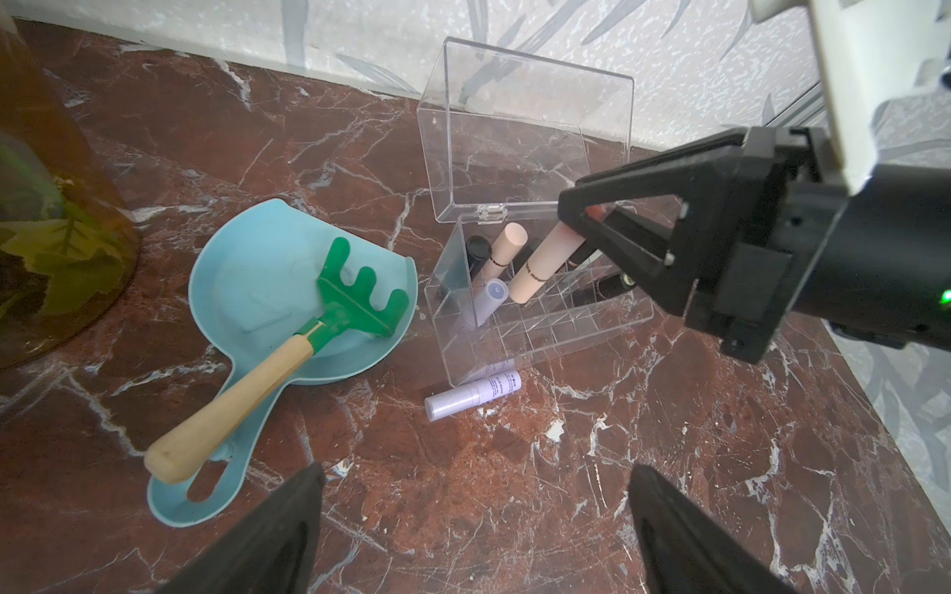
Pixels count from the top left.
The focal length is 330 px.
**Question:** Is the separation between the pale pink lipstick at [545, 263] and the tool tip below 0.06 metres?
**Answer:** no

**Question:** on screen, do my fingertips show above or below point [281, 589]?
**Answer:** above

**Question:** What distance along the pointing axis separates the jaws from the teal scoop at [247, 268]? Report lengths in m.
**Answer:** 0.170 metres

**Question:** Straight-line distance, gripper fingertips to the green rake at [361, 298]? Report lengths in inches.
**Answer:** 7.4 inches

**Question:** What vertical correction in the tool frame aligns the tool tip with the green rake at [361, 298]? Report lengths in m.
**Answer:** 0.030 metres down

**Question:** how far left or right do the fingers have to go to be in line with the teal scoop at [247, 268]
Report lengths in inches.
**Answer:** 6.7 inches to the left

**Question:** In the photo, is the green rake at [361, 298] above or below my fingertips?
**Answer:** above

